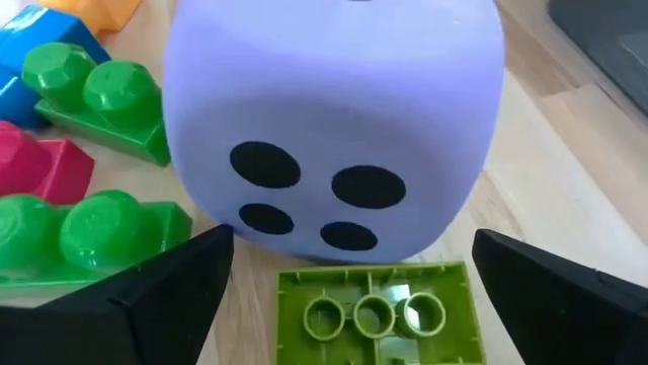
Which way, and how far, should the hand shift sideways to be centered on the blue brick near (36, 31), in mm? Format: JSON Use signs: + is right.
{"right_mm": -147}
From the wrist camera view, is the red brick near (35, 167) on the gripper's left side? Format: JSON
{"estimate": true}
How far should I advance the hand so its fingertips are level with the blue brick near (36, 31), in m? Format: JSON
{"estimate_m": 0.074}
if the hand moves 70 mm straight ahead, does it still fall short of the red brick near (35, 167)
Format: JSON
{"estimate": false}
